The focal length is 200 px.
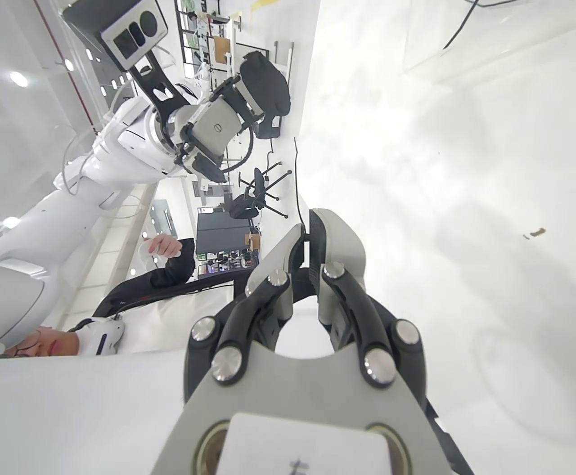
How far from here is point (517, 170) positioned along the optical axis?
142mm

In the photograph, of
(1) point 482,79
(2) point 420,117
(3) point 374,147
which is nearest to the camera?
(1) point 482,79

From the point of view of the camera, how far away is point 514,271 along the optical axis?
0.146 metres

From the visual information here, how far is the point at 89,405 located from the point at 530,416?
1.381 feet

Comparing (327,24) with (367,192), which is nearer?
(367,192)

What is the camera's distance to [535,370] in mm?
138

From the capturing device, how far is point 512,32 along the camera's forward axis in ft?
0.458

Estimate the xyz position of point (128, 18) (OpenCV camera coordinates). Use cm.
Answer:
(-14.6, -16.8, 16.4)

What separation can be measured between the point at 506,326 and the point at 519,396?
0.162 ft

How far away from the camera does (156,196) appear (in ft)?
15.738

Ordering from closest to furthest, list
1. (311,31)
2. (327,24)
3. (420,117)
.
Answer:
(420,117) → (327,24) → (311,31)

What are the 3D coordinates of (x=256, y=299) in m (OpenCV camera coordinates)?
(-0.019, 0.030, 0.078)

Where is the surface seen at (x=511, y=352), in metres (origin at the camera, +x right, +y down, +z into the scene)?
(0.154, 0.098, 0.150)

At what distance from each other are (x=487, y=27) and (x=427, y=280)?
21.8cm

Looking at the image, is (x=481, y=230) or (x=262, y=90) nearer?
(x=481, y=230)

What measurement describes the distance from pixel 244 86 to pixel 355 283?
0.743ft

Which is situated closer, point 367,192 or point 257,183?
point 367,192

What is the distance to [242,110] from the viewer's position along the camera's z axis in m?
0.233

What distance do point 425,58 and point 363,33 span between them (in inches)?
5.23

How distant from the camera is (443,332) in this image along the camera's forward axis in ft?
0.643

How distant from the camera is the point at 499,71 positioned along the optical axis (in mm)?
148

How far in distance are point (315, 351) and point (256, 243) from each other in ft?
15.493

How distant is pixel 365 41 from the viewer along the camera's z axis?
0.279 m
